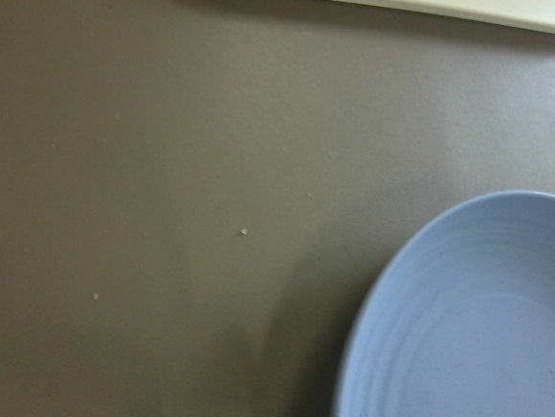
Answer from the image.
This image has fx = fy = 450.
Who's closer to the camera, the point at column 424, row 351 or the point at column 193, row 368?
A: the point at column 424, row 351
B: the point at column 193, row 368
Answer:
B
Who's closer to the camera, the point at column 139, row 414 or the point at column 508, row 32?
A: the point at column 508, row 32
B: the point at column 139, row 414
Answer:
B
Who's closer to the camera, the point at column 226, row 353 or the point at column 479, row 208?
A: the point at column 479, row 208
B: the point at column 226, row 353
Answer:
B
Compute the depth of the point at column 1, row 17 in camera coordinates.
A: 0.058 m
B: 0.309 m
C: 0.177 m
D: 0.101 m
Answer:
C
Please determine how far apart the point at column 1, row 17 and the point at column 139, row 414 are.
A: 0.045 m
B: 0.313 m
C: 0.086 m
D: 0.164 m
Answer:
D
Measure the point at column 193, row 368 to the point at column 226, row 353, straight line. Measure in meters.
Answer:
0.014 m
